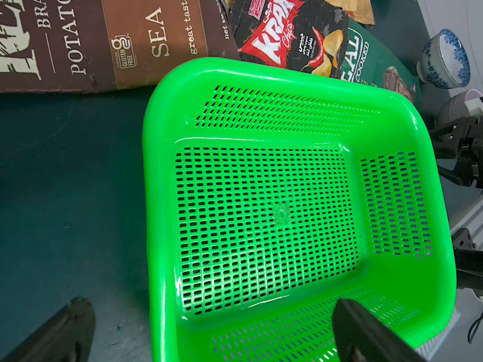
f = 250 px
Is the gripper lined up with the green basket located at column 297, row 207 to within 2 inches? Yes or no?

No

find the forward offset of the green basket located at column 297, row 207 from the fingertips along the approach axis
Use inches. Round it.

8 inches

